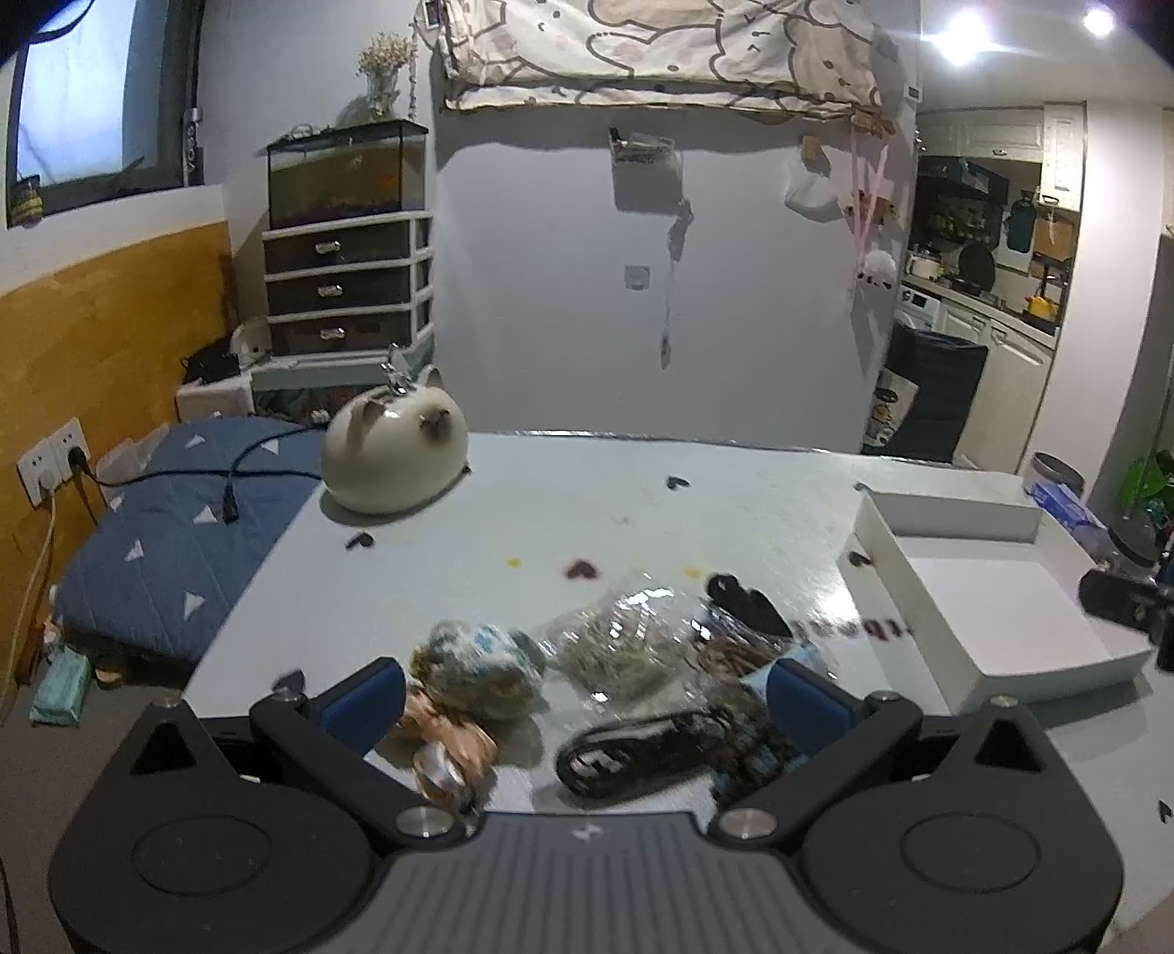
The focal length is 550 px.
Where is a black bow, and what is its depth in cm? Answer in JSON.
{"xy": [749, 610], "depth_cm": 41.0}
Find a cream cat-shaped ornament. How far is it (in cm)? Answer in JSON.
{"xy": [397, 459], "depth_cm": 51.7}
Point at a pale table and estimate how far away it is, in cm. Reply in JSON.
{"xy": [588, 500], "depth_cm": 58.9}
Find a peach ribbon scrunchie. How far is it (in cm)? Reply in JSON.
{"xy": [448, 742], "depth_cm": 30.1}
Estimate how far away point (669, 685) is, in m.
0.39
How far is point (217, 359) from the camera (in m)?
0.98
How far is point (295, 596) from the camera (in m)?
0.44
